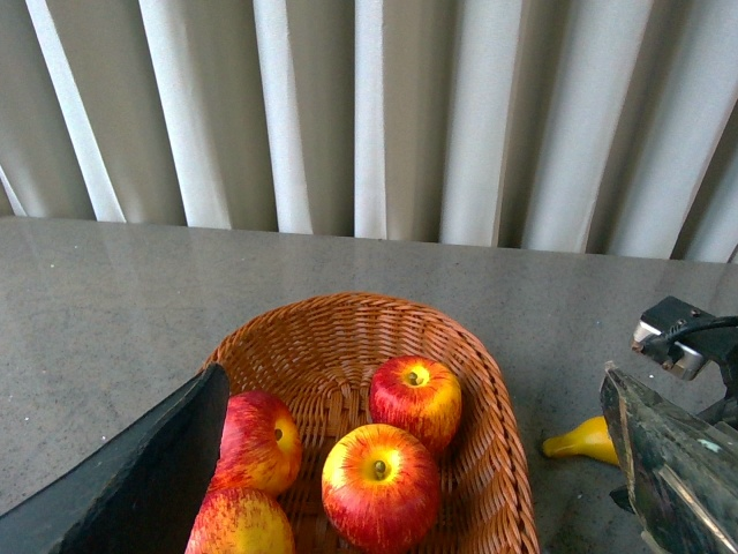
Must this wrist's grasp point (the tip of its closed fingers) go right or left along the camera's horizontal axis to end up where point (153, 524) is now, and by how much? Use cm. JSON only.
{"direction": "left", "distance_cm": 4.3}

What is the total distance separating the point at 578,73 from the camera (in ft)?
1.795

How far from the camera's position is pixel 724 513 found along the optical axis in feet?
0.222

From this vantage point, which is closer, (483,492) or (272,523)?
(272,523)

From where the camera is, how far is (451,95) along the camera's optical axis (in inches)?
22.92

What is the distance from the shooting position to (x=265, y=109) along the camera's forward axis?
603 millimetres

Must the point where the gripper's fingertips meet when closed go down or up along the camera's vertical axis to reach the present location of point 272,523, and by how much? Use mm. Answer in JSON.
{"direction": "down", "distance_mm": 99}

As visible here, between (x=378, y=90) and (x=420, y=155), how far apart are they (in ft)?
0.362

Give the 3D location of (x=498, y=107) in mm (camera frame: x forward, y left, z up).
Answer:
(564, -161, 216)

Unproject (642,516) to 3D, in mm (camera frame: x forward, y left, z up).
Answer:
(85, -51, -43)

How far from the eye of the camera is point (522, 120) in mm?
602

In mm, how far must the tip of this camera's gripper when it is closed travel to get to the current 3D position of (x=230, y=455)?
208

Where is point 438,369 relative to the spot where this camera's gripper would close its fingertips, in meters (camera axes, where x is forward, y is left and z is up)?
(0.242, -0.044, -0.043)

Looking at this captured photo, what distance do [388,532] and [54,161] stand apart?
758 mm

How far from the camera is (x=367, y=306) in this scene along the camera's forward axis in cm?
43.2

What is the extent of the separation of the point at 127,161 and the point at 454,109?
1.566 ft

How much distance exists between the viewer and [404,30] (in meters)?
0.519

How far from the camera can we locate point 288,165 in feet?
2.088

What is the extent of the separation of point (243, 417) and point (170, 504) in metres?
0.214

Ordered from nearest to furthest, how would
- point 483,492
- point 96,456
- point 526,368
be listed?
1. point 96,456
2. point 483,492
3. point 526,368

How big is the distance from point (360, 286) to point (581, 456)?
0.313 metres

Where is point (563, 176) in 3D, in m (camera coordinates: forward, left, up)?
(0.616, -0.263, 0.144)

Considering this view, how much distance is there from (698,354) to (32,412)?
508 mm

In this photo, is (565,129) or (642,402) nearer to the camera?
(642,402)

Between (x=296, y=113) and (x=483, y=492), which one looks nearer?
(x=483, y=492)

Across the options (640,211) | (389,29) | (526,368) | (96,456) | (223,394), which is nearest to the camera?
(96,456)

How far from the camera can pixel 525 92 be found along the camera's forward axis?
0.579 meters
